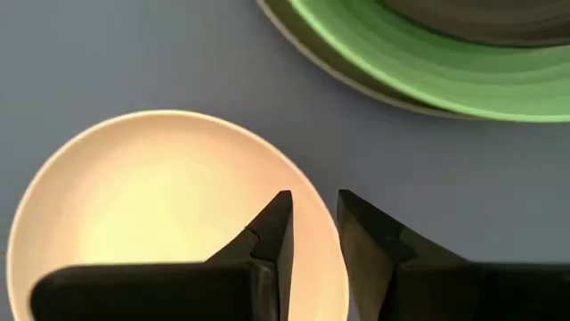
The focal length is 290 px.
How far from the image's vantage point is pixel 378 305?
2.73 inches

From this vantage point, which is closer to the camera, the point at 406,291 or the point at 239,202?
the point at 406,291

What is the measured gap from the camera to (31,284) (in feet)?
0.527

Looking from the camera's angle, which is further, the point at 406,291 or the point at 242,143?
the point at 242,143

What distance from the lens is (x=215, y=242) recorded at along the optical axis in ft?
0.555

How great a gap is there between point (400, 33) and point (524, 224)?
0.432 feet

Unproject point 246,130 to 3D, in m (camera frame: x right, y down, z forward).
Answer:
(-0.020, -0.016, 0.155)

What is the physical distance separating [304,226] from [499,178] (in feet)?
0.374

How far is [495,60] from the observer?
5.17 inches

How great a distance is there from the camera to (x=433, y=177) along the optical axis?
0.540ft

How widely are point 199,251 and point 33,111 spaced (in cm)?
12.8

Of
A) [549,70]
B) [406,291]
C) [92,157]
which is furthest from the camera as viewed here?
[92,157]

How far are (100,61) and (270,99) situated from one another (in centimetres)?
10.1

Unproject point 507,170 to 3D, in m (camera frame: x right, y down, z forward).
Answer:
(0.126, 0.005, 0.163)

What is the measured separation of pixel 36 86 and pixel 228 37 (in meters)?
0.117

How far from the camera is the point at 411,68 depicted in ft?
0.415

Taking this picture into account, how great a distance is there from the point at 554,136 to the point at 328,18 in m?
0.144

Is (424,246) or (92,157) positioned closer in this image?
(424,246)

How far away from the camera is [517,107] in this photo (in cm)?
12.2

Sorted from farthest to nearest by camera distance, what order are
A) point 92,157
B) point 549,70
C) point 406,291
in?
point 92,157 > point 549,70 > point 406,291

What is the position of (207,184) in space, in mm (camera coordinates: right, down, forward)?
(-44, 13, 167)

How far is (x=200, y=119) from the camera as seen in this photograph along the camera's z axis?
0.506 feet

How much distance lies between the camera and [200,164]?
0.544 feet
